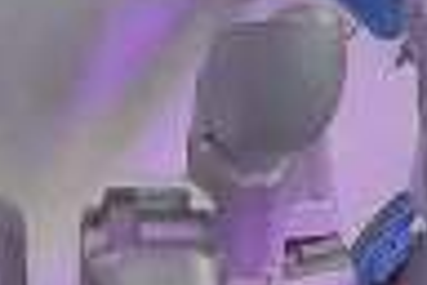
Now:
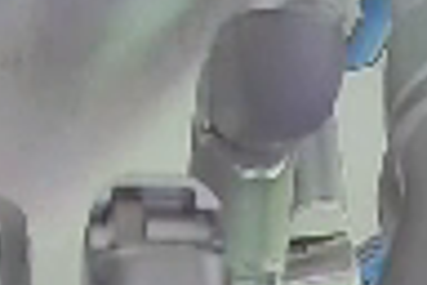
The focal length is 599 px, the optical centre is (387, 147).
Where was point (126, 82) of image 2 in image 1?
[100, 105]
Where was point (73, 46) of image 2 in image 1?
[38, 86]
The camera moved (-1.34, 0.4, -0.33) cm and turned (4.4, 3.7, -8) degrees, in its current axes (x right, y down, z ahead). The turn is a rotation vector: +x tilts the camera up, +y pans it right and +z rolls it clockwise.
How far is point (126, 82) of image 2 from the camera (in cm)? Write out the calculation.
Same point in image 1: (100, 105)
Lens distortion: too large to triangulate
Estimated depth ≈ 12.3 cm
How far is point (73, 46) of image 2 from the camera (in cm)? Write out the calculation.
Same point in image 1: (38, 86)
Lens distortion: too large to triangulate
Estimated depth ≈ 10.6 cm
